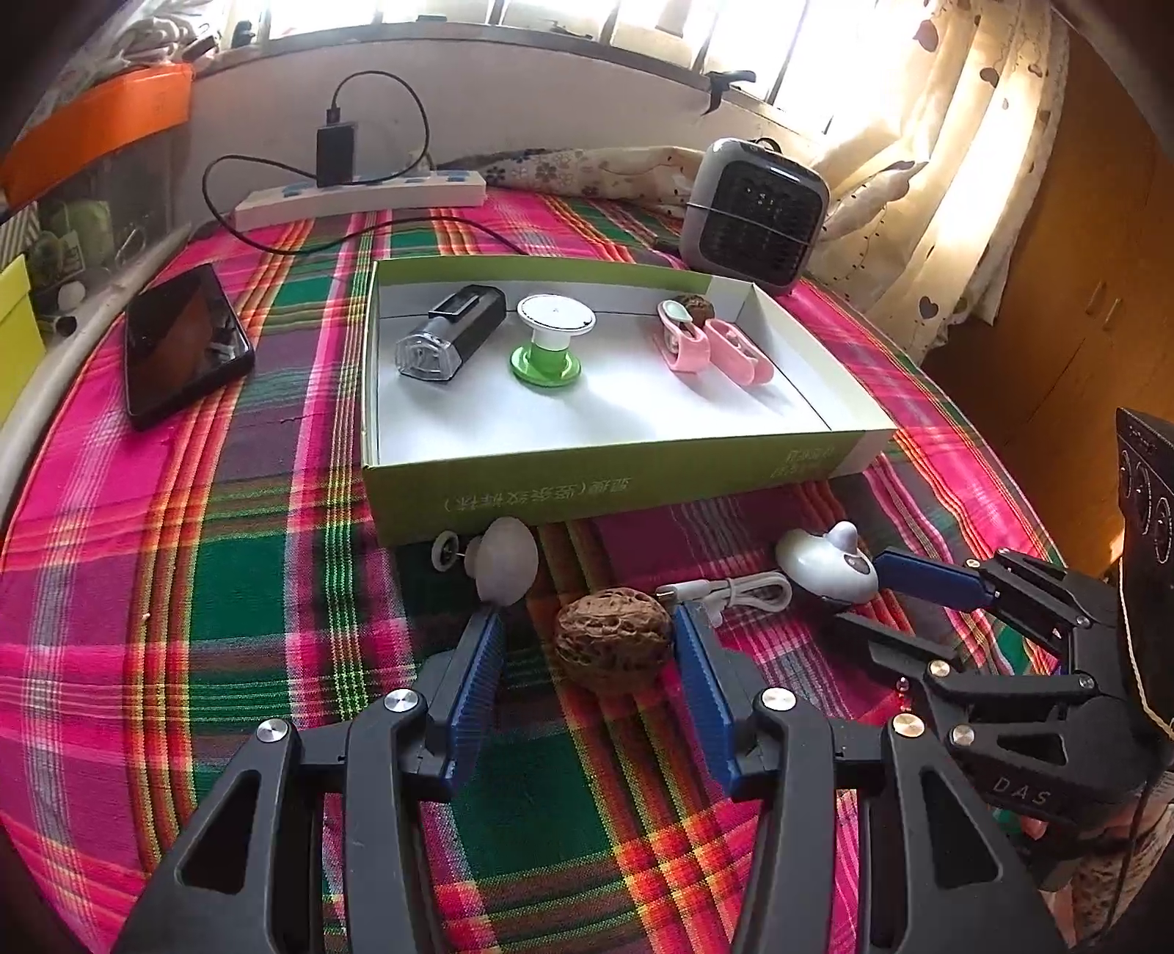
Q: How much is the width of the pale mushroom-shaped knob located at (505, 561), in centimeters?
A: 2.0cm
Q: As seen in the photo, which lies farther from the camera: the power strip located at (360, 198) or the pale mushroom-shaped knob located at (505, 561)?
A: the power strip
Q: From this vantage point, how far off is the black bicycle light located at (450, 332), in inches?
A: 7.0in
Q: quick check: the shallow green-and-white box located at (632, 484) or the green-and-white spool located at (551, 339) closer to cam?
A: the shallow green-and-white box
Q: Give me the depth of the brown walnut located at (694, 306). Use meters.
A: 0.247m
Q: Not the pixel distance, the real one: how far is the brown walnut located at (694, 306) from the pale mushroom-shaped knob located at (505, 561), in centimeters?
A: 20.3cm
